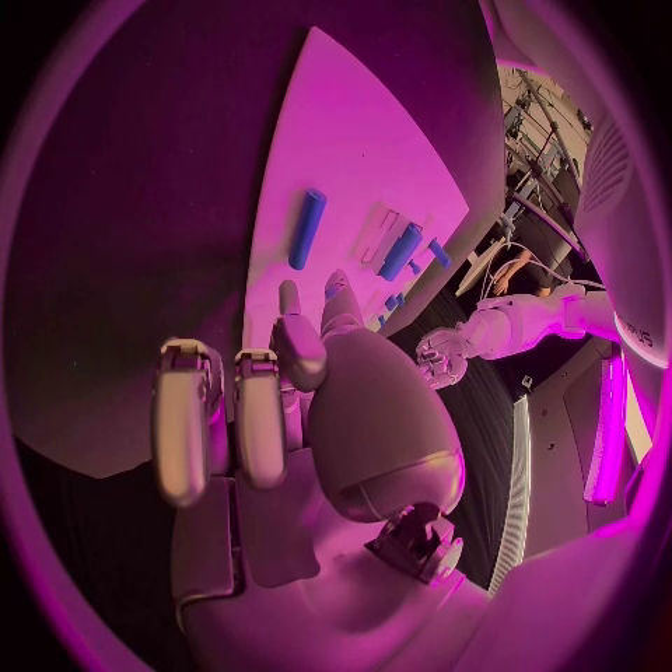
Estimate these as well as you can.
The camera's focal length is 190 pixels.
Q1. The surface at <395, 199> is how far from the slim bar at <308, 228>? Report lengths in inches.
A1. About 4.2 inches.

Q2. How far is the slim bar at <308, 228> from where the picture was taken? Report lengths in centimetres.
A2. About 12.0 centimetres.

